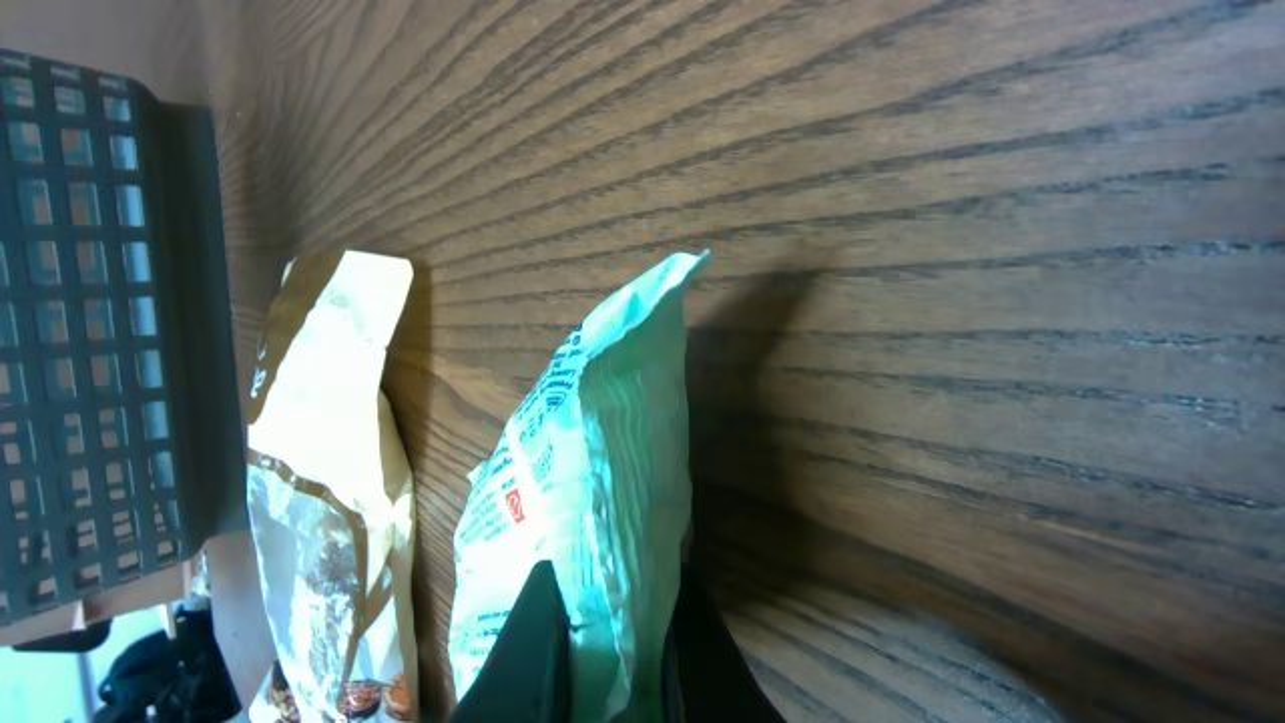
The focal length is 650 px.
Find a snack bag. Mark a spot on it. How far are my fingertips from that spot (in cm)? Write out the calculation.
Where the fingertips would meet: pixel (635, 597), depth ≈ 9.5 cm
Snack bag: pixel (328, 470), depth ≈ 21.9 cm
Ahead = object depth − fingertip depth = 21.9 − 9.5 = 12.4 cm
Right of the fingertips ≈ -10.4 cm
Down from the fingertips ≈ 0.3 cm
Distance = √(ahead² + right² + down²) = √(12.4² + (-10.4)² + 0.3²) = 16.2 cm
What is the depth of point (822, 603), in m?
0.10
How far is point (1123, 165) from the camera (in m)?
0.07
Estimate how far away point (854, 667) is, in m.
0.10
